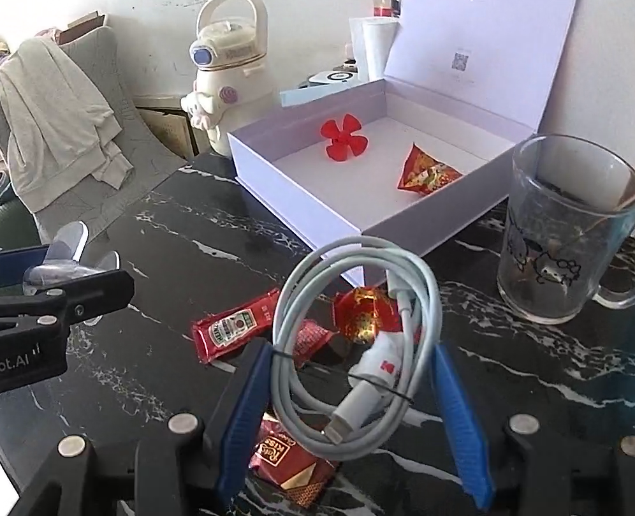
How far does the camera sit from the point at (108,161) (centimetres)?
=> 89.8
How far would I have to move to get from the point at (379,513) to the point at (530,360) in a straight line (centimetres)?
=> 13.7
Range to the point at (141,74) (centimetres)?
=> 102.5
